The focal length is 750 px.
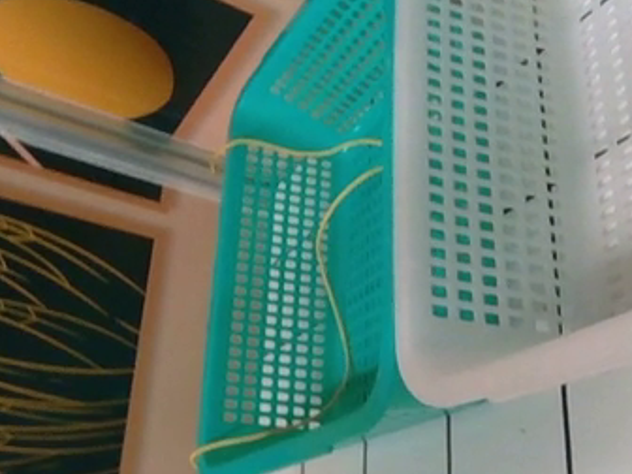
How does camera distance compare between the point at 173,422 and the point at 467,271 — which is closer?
the point at 467,271

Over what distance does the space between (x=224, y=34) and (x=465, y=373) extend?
49.7cm

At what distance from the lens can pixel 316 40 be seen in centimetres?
60.9

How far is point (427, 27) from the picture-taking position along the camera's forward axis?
43.5 centimetres

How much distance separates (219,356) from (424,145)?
10.49 inches

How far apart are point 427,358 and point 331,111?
1.237ft

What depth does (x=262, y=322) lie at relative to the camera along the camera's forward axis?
1.993ft

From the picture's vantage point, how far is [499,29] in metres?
0.45

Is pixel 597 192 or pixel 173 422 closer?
pixel 597 192

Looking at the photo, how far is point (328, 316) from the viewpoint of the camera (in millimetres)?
629

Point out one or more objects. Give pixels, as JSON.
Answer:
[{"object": "yellow cable", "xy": [324, 273]}]

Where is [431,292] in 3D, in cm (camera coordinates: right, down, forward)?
(5.7, 2.8, 36.6)

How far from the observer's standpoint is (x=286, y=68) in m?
0.64

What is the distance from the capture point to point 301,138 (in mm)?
689

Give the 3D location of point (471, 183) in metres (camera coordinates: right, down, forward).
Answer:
(0.083, -0.028, 0.396)

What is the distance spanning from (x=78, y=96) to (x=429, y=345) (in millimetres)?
586

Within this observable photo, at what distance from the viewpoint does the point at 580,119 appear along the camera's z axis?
1.415 feet

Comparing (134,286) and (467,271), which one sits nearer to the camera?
(467,271)
